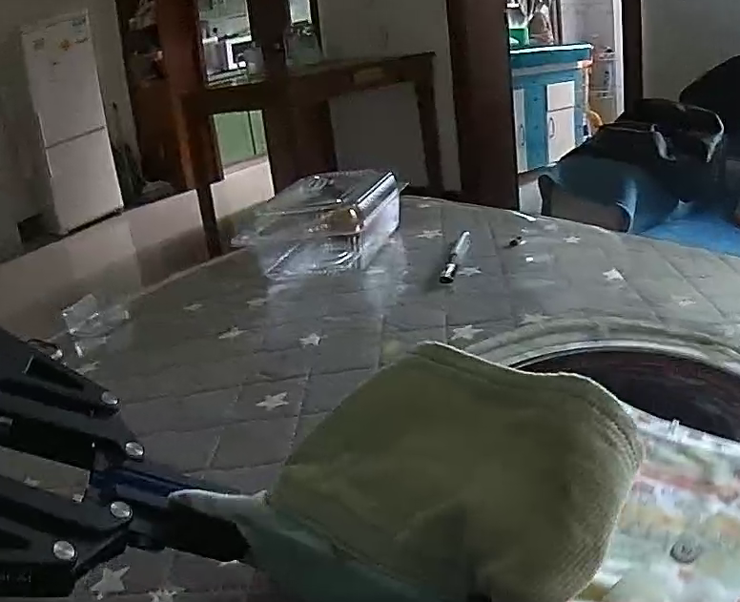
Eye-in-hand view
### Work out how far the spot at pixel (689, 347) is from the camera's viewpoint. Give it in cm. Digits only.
50.1

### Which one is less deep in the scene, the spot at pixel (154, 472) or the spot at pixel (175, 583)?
spot at pixel (154, 472)

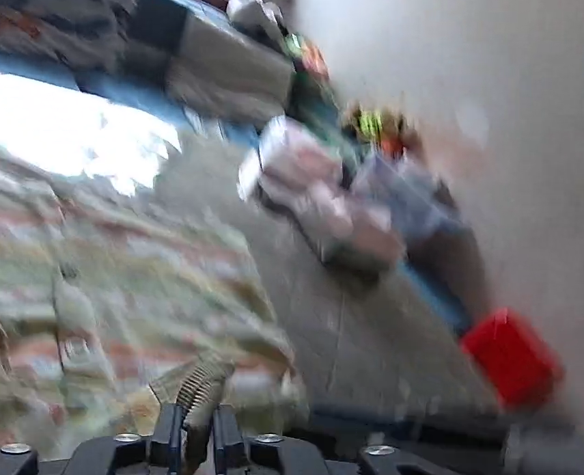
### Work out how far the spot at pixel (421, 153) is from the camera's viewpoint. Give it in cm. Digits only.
223.5

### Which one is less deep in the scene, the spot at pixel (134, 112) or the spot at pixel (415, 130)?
spot at pixel (134, 112)

